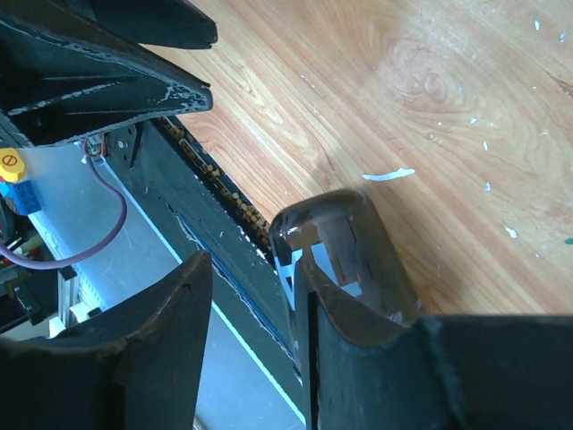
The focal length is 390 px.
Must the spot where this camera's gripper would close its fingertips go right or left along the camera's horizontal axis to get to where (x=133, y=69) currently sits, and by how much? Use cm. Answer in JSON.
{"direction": "left", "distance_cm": 4.5}

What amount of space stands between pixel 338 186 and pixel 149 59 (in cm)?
15.2

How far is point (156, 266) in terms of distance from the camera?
0.493 meters

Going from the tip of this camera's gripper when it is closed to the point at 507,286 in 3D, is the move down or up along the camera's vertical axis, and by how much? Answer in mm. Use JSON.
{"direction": "down", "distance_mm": 21}

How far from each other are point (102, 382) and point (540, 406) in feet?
0.172

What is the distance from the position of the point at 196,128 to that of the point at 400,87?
0.626ft

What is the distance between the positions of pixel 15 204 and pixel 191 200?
23.38 inches

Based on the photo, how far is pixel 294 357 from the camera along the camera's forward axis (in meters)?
0.367

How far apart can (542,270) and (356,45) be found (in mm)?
153

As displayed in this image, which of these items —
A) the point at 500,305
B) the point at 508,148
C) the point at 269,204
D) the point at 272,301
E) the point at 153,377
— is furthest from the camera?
the point at 272,301

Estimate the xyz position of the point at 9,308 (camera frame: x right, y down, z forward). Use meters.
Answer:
(-2.973, 1.005, 3.949)

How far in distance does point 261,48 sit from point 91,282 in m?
0.620

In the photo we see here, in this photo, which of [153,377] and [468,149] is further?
[468,149]

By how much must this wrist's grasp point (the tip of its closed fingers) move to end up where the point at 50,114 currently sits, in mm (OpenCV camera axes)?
(-85, -59, 5)

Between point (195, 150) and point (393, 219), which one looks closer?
point (393, 219)

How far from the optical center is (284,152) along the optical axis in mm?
281

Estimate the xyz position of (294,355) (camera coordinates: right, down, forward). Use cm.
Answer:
(0.7, 13.0, 35.7)

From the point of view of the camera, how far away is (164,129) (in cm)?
38.2

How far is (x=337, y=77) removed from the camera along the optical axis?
0.757 ft

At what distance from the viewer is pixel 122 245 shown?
0.544 meters

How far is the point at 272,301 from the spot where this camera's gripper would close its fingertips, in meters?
0.220

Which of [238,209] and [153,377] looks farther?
[238,209]

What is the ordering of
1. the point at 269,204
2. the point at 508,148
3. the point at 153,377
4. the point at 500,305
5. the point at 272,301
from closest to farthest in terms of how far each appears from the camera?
the point at 153,377 < the point at 508,148 < the point at 500,305 < the point at 269,204 < the point at 272,301

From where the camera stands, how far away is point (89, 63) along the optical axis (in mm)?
138

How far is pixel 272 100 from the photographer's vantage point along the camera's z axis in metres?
0.270

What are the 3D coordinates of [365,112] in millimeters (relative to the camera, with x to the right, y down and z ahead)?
(46, -60, 228)

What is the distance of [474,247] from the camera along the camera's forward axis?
217mm
